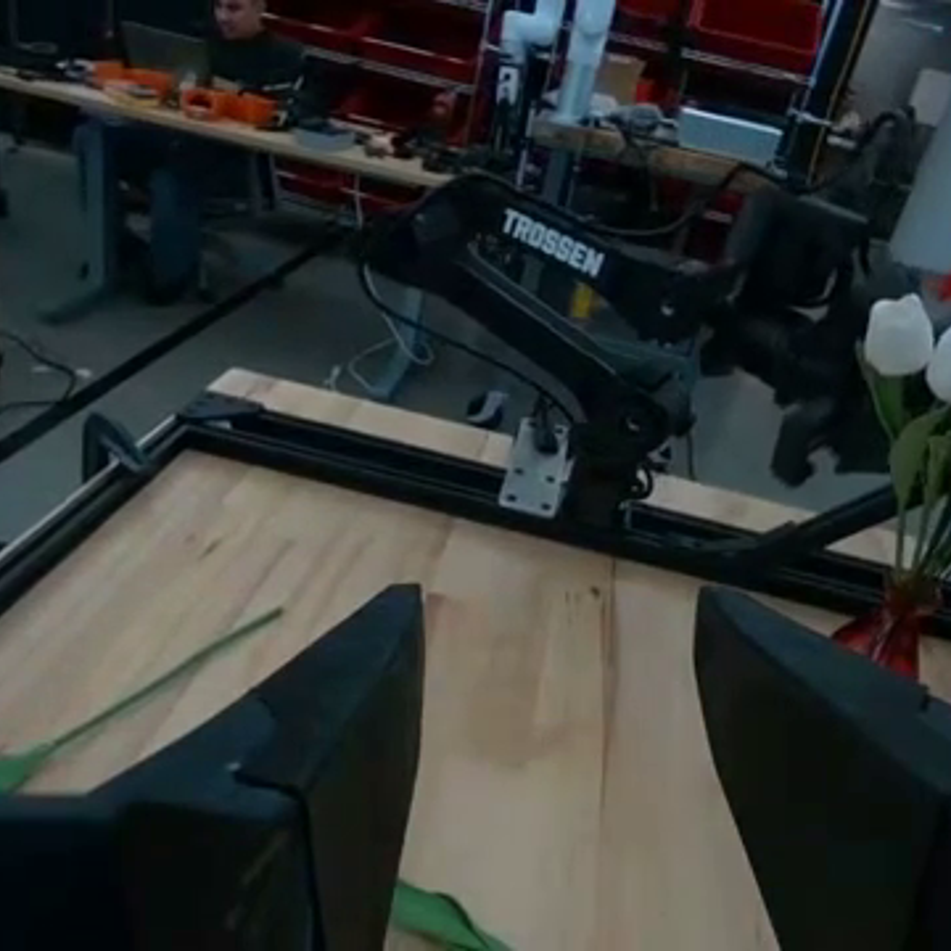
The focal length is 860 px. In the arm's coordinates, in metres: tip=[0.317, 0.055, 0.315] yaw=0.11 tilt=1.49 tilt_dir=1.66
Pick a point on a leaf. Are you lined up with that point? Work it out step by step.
Leaf: pixel (426, 912)
Where the gripper would land if lowered straight down: below the image
Gap right in the image ≈ 0.016 m
Gap up in the image ≈ 0.198 m
Image right, in the arm's axes = (cos(yaw), sin(yaw)) = (cos(0.11), sin(0.11)) = (0.994, 0.110)
Image up, in the arm's axes = (-sin(yaw), cos(yaw)) = (-0.110, 0.994)
Move = gap right × image right + gap up × image up = 0.016 × (0.994, 0.110) + 0.198 × (-0.110, 0.994) = (-0.006, 0.199) m
Target = tip + move = (0.317, 0.055) + (-0.006, 0.199) = (0.311, 0.254) m
Distance to move = √((-0.006)² + 0.199²) = 0.199 m
Lined up (within 0.02 m)? 0.199 ≥ 0.02, so no
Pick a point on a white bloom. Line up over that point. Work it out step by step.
White bloom: pixel (902, 331)
Where the gripper would land if lowered straight down: below the image
Gap right in the image ≈ 0.207 m
Gap up in the image ≈ 0.340 m
Image right, in the arm's axes = (cos(yaw), sin(yaw)) = (cos(0.11), sin(0.11)) = (0.994, 0.110)
Image up, in the arm's axes = (-sin(yaw), cos(yaw)) = (-0.110, 0.994)
Move = gap right × image right + gap up × image up = 0.207 × (0.994, 0.110) + 0.340 × (-0.110, 0.994) = (0.168, 0.361) m
Target = tip + move = (0.317, 0.055) + (0.168, 0.361) = (0.485, 0.416) m
Distance to move = √(0.168² + 0.361²) = 0.398 m
Lined up to begin with (within 0.02 m)? 0.398 ≥ 0.02, so no
